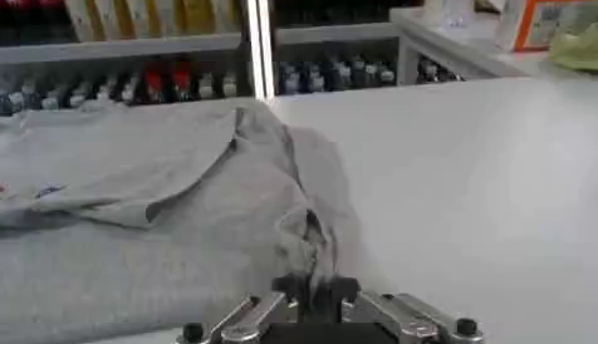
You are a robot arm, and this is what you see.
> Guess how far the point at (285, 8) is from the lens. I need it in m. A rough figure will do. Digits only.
1.18
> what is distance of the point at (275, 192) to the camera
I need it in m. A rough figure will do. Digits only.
0.29
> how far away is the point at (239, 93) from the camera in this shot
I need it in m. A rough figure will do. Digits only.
1.26
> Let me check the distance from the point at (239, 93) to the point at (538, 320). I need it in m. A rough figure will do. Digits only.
1.14
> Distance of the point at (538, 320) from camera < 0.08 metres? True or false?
False
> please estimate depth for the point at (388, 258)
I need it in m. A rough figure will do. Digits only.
0.24
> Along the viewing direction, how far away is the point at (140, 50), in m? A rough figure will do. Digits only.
1.14
